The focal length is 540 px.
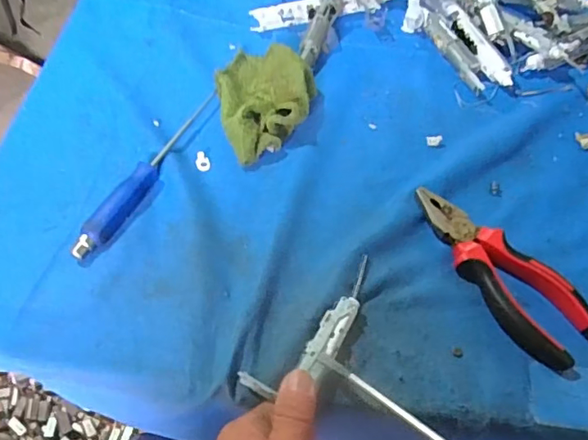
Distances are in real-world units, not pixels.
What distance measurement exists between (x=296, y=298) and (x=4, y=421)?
30.62 inches

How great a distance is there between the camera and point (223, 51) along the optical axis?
0.521 metres

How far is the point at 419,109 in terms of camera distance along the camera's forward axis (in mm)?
484

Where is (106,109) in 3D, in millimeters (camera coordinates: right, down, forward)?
(-168, -100, 480)

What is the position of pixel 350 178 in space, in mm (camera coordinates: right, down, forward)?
(46, -34, 435)

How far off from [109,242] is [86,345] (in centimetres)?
7.8

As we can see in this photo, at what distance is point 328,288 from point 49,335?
0.193m

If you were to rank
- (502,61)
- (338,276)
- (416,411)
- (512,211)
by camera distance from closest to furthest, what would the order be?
1. (416,411)
2. (338,276)
3. (512,211)
4. (502,61)

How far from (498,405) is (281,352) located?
0.144 metres

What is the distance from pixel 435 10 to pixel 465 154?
18.5 centimetres

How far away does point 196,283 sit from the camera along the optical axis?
383 millimetres

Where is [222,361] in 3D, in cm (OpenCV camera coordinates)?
(-4.7, 9.4, 35.2)

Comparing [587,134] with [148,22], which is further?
[148,22]

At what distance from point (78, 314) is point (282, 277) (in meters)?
0.145

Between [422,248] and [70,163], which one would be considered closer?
[422,248]

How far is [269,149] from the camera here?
1.478ft

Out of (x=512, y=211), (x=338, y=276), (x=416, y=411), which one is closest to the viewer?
(x=416, y=411)

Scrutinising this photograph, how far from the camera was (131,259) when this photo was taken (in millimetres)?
396

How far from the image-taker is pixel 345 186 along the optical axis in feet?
1.413

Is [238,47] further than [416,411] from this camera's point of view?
Yes

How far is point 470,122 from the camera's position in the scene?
474 mm

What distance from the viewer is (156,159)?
44.0 centimetres

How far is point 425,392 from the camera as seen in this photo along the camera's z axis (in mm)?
347
